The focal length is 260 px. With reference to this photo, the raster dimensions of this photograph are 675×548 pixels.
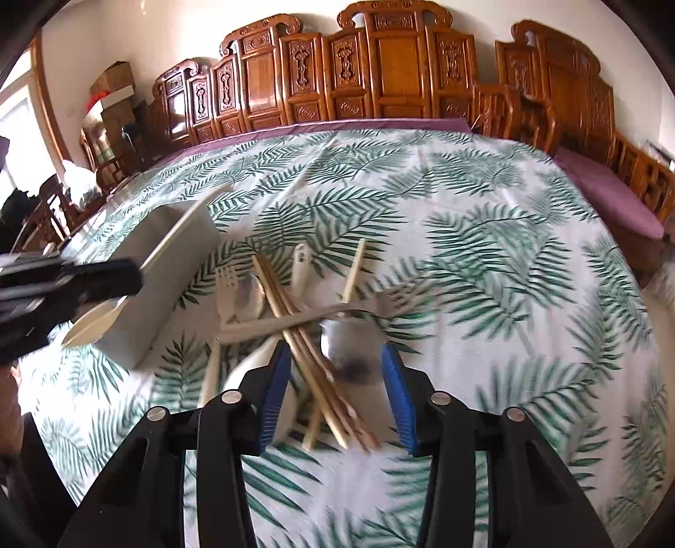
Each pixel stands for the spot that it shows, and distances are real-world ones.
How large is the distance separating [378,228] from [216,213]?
9.69 inches

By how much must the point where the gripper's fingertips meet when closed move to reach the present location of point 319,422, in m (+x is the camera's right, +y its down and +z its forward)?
(-0.012, 0.052, 0.021)

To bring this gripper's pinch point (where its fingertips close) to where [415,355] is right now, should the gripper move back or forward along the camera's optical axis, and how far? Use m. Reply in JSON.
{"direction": "forward", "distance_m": 0.043}

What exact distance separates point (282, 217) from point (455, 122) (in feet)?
3.230

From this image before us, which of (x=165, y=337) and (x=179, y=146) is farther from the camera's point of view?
(x=179, y=146)

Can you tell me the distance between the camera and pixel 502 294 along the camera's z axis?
192mm

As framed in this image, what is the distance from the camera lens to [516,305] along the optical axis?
0.599 feet

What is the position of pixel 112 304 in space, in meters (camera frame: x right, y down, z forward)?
(-0.260, 0.024, 0.219)

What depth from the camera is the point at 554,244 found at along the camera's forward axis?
0.219 meters

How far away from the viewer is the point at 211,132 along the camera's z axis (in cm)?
127.9

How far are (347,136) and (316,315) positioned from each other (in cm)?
46.1

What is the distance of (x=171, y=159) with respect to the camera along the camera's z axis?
1235 millimetres

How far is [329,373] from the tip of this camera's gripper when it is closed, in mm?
47

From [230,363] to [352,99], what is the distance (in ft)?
4.052

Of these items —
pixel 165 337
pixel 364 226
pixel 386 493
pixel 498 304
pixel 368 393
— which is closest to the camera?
pixel 386 493

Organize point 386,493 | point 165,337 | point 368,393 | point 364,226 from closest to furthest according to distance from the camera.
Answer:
point 386,493, point 368,393, point 165,337, point 364,226

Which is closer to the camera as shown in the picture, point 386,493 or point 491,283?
point 386,493

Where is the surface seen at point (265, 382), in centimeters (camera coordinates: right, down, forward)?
(-2.6, 3.6, 8.8)

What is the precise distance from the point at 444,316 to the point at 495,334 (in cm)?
4.5

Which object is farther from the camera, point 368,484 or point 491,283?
point 491,283

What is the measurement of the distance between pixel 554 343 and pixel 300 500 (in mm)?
219

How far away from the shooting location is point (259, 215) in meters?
0.325

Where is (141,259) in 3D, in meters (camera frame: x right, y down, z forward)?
(-0.272, -0.036, 0.288)

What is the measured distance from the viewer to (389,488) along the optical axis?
116 millimetres

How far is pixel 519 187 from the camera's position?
0.993 feet

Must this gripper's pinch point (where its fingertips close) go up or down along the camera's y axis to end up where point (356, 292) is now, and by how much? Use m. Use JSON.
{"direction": "up", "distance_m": 0.030}

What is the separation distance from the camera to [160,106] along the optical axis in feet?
4.019
